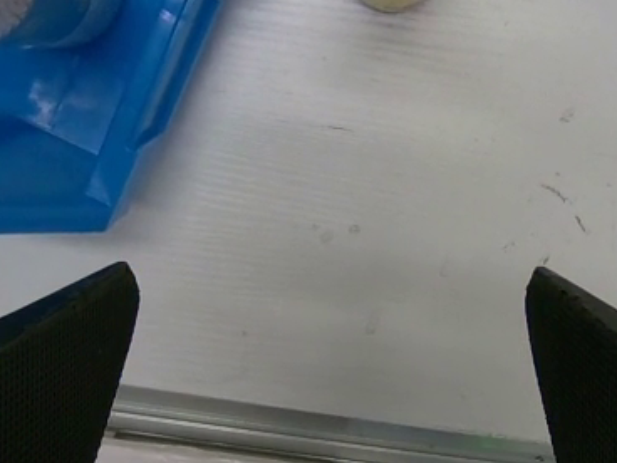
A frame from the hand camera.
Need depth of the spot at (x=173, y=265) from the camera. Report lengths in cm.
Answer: 34.5 cm
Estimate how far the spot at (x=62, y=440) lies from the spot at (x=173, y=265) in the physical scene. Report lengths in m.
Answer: 0.229 m
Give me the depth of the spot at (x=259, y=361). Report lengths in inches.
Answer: 14.1 in
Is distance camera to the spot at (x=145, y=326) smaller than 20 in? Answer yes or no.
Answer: yes
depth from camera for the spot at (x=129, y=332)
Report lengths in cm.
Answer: 15.2 cm
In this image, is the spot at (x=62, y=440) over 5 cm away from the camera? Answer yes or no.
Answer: yes
